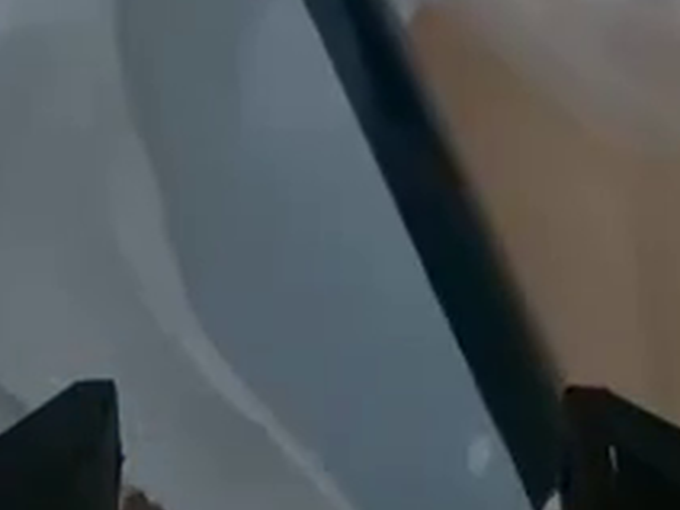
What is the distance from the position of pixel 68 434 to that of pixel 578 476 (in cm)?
4.7

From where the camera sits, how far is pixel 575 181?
0.650ft

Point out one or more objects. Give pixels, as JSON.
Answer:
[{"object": "dark strip", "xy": [428, 190]}]

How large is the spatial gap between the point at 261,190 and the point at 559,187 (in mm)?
76

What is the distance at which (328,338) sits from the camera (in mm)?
138

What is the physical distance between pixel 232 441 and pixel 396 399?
0.023 metres

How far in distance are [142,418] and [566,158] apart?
0.101m

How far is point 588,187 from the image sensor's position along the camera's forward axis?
199 mm

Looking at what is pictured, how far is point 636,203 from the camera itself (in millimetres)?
202

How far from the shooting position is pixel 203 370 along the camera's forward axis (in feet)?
0.443

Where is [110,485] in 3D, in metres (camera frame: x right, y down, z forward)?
(-0.022, 0.022, 0.098)

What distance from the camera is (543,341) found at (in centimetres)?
18.5

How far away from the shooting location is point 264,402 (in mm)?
135

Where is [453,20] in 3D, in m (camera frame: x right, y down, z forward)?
(0.021, -0.044, 0.199)

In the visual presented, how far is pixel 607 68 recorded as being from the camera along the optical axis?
209 mm
